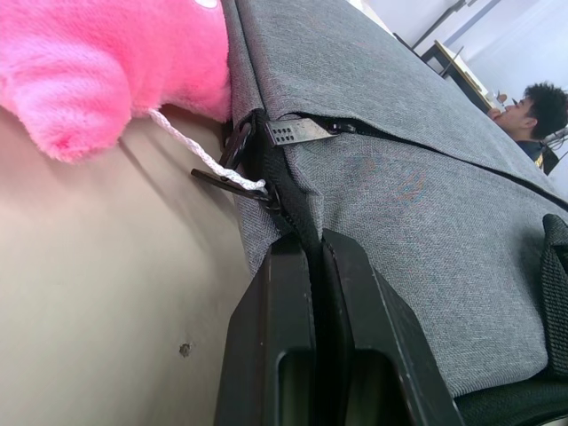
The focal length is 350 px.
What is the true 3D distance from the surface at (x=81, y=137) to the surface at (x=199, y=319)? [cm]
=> 5.3 cm or so.
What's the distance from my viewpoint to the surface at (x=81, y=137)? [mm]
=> Somewhere near 81 mm.
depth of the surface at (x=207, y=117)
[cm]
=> Roughly 12.7 cm.
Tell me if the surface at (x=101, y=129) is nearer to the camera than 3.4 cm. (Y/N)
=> N
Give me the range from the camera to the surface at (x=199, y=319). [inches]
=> Somewhere near 3.6 in.
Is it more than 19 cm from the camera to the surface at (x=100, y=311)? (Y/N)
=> N
